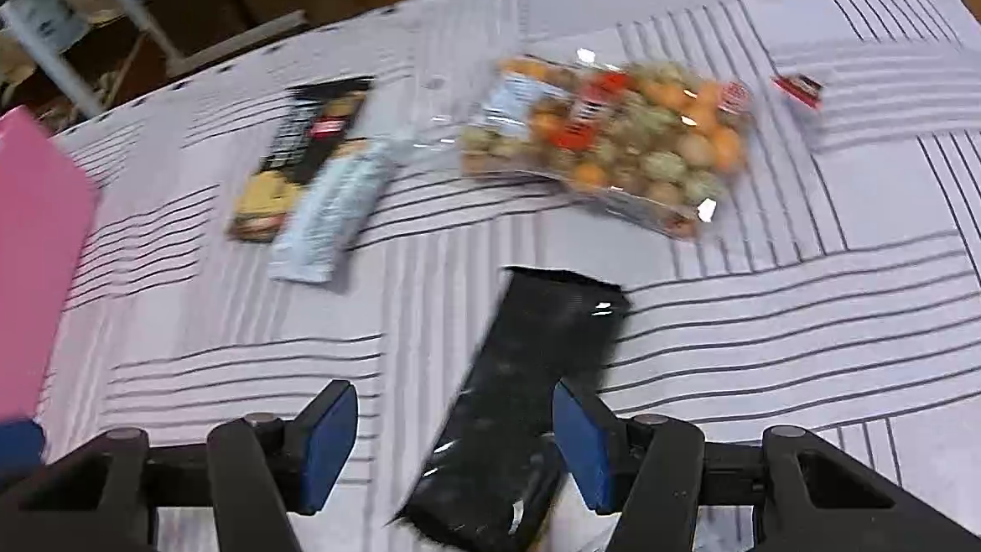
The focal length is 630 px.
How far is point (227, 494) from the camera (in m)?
0.074
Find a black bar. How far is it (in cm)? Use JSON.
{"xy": [529, 393], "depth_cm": 23.7}
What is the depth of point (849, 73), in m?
0.276
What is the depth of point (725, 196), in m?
0.265
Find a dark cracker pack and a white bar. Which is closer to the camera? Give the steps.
Dark cracker pack: at (306, 158), depth ≈ 36.9 cm
White bar: at (336, 209), depth ≈ 31.8 cm
Depths: 31.8 < 36.9
Answer: white bar
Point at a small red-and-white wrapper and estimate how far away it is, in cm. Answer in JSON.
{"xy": [801, 91], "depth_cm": 24.9}
